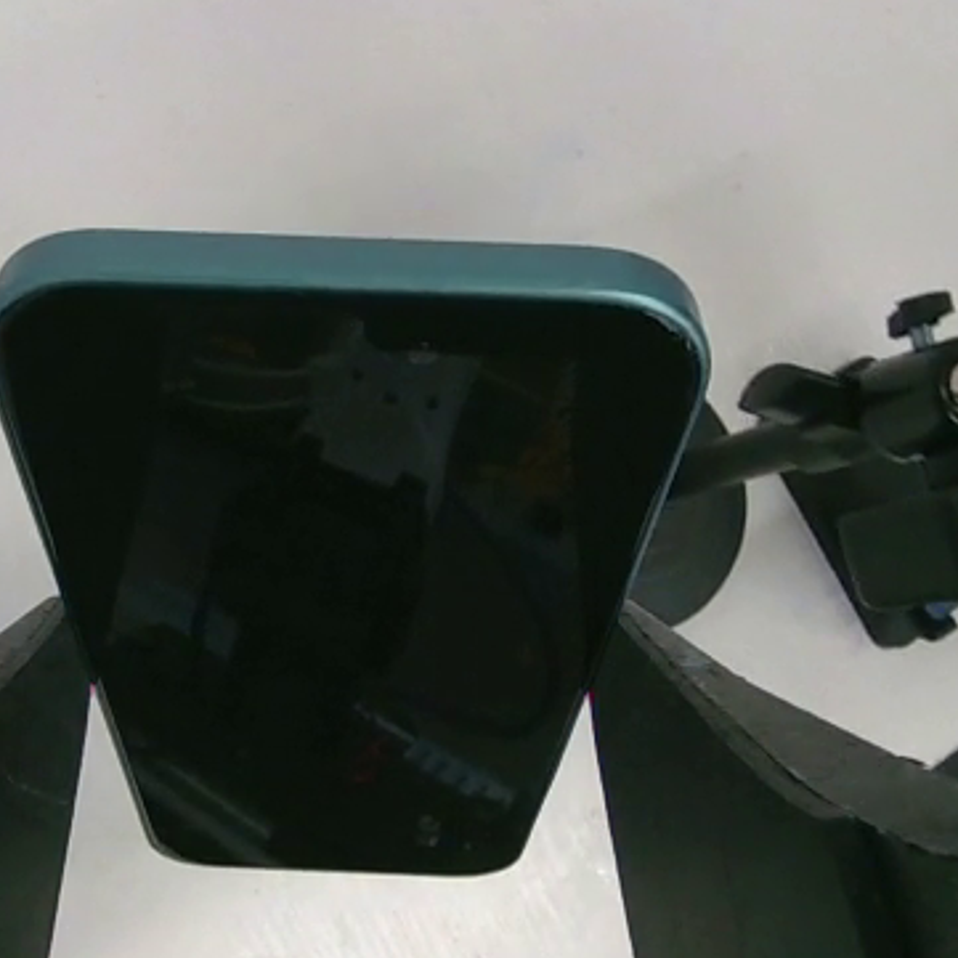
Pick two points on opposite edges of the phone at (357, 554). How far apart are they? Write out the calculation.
Physical size ~ 6.9 cm
Opposite edges: (46, 544), (635, 564)
Size in the image = sqrt((635 - 46)**2 + (564 - 544)**2) = 589 px
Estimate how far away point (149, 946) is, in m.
0.344
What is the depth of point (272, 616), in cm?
13.1
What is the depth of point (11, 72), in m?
0.378
